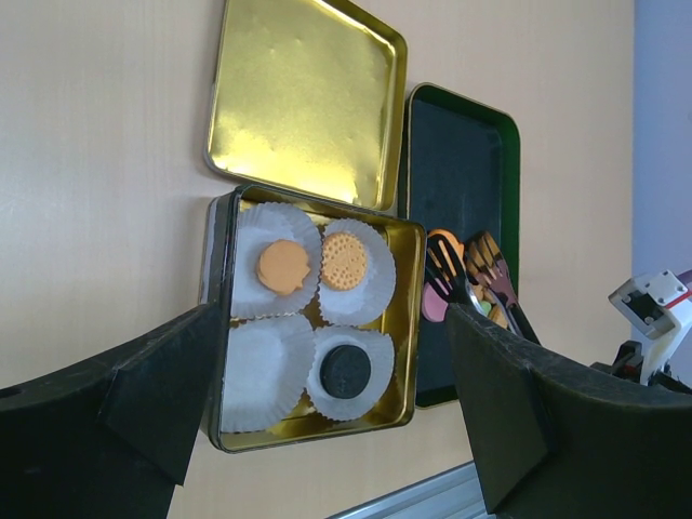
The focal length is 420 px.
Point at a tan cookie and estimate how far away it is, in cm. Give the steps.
Location: (344, 256)
Edges: (344, 233), (344, 290)
Span in pixels = 290 - 233 = 57 px
Real span ≈ 4.8 cm
Depth = focal length * real span / span in pixels = 420 * 4.8 / 57 = 35.4 cm
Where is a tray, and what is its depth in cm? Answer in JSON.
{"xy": [310, 81], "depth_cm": 35.5}
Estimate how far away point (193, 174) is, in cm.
29.9
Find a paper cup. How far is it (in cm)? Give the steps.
Location: (270, 356)
Edges: (265, 429), (271, 318)
Span in pixels = sqrt((271 - 265)^2 + (429 - 318)^2) = 111 px
Real span ≈ 8.0 cm
Depth = focal length * real span / span in pixels = 420 * 8.0 / 111 = 30.3 cm
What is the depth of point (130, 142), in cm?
27.5
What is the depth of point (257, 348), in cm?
31.5
